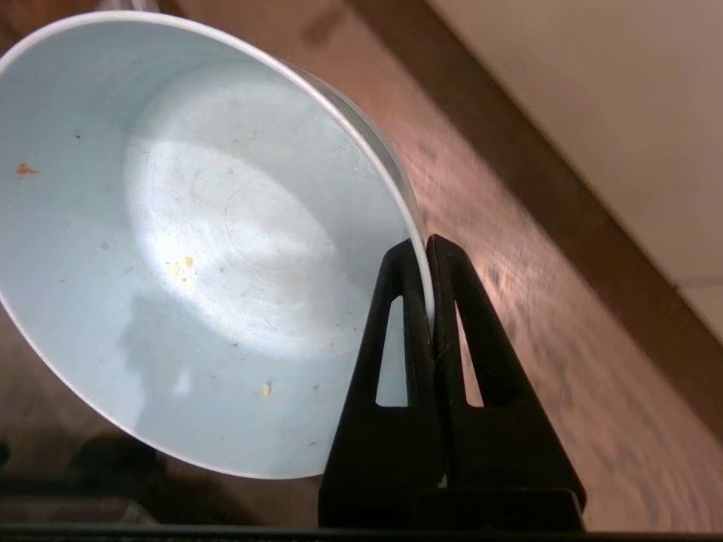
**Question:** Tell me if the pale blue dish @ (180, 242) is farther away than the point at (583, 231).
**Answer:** no

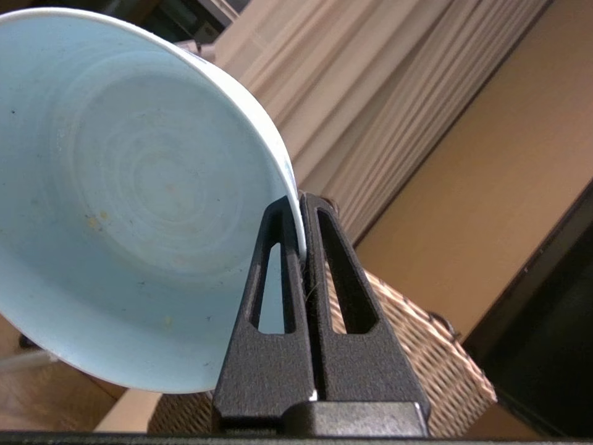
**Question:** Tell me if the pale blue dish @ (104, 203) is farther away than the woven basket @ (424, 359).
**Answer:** no

